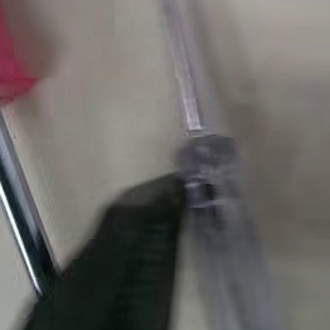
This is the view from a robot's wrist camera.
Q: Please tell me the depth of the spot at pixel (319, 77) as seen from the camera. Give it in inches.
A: 4.0
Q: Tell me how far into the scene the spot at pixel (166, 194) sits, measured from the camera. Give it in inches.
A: 3.6
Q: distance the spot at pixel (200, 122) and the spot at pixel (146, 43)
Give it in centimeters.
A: 2.1
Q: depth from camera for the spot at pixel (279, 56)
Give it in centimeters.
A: 10.3
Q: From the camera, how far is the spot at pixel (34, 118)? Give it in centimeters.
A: 11.1
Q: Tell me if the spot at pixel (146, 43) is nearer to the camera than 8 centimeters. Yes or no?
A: No.
